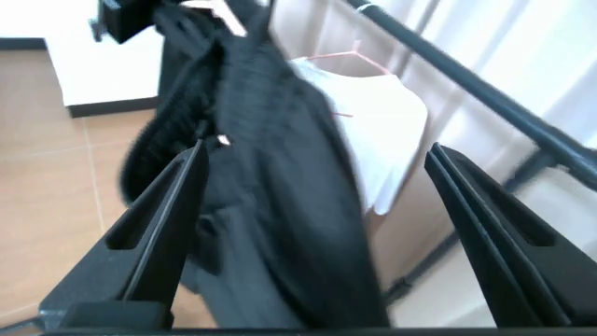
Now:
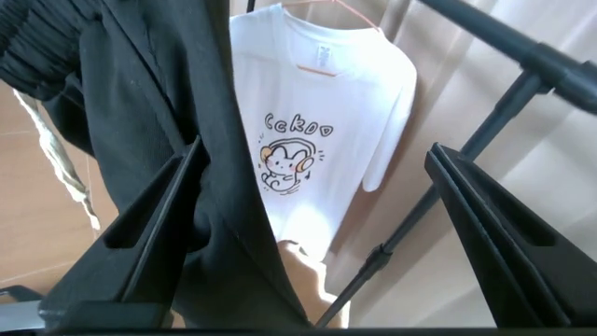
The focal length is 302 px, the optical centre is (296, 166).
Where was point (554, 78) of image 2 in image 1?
[565, 160]
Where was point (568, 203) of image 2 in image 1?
[568, 233]
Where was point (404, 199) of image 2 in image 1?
[413, 220]
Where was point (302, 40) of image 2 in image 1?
[322, 86]
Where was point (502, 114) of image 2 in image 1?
[519, 182]
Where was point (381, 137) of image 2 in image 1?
[393, 166]
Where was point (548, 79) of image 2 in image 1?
[559, 159]
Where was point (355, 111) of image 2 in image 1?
[369, 144]
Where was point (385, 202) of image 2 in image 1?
[395, 221]
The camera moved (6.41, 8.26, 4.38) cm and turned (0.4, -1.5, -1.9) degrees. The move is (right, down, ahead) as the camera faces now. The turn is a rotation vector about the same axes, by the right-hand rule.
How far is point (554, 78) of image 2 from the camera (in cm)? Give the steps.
Same point in image 1: (565, 160)
Lens distortion: small
Corrected for the turn = (565, 160) rotated by (-0.4, 1.5, 1.9) degrees = (580, 171)
Disparity in y = 171 − 78 = 93 px
Pixels from centre = 171 − 166 = 5 px
Depth = (focal length × move down − pixels from centre × move ahead) / disparity = (302 × 8.26 − 5 × 4.38) / 93 = (2494.52 − 21.9) / 93 = 2472.62 / 93 = 26.6 cm
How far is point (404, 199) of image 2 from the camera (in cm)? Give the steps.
Same point in image 1: (413, 220)
Lens distortion: small
Corrected for the turn = (413, 220) rotated by (-0.4, 1.5, 1.9) degrees = (420, 227)
Disparity in y = 227 − 199 = 28 px
Pixels from centre = 227 − 166 = 61 px
Depth = (focal length × move down − pixels from centre × move ahead) / disparity = (302 × 8.26 − 61 × 4.38) / 28 = (2494.52 − 267.18) / 28 = 2227.34 / 28 = 79.5 cm
